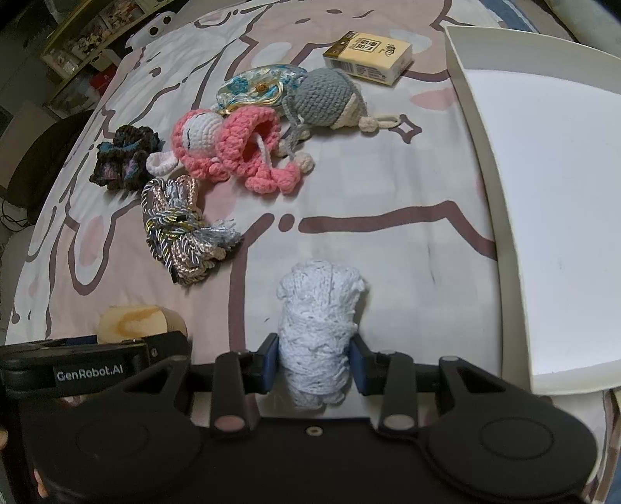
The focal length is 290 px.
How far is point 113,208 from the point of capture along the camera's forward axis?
0.852 feet

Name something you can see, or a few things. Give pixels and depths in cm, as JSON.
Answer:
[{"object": "floral pouch", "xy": [256, 87], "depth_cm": 22.6}, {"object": "grey crocheted toy", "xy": [330, 97], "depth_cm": 18.8}, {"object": "yellow box", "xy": [369, 58], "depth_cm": 20.9}, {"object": "patterned bedsheet", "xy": [388, 233], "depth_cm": 17.9}, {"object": "white tray", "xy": [543, 194], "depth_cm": 15.1}, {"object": "wooden block", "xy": [136, 320], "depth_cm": 17.9}]

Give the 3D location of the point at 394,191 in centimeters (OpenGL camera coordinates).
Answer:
(5.1, 5.2, -18.7)

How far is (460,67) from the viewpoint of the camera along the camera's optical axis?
0.144 m

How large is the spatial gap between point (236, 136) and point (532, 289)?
8.59 inches

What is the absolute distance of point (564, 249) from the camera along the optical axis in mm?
138

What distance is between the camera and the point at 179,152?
0.699ft

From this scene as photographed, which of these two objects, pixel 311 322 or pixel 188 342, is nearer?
pixel 311 322

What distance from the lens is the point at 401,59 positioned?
0.681 ft

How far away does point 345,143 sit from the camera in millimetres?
214

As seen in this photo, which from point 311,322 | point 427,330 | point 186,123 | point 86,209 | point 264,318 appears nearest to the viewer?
point 311,322

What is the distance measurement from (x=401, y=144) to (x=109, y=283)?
289mm

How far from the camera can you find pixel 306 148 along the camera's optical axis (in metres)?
0.223

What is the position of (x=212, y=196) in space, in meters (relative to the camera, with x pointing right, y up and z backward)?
(-0.088, 0.061, -0.227)

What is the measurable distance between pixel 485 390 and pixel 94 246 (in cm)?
35.2

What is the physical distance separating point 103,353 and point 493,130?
28.6 centimetres

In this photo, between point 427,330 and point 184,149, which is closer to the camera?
point 427,330

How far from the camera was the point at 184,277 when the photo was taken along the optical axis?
19.5 cm
